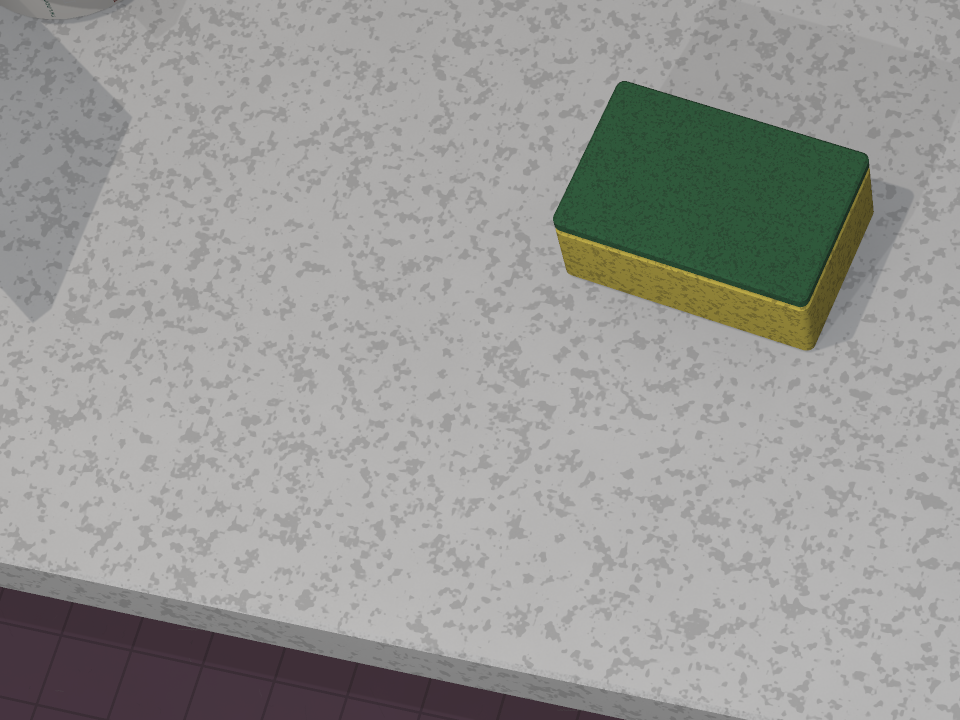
Operator: Quick check: width of the sponge in meters? Tell me briefly.
Robot: Maybe 0.07 m.
Operator: Measure longest side of the sponge. I need it in meters. Answer in a sentence.
Robot: It comes to about 0.10 m.
Operator: At what distance from the camera does the sponge appear in meters? Answer in a sentence.
Robot: Its depth is about 1.21 m.
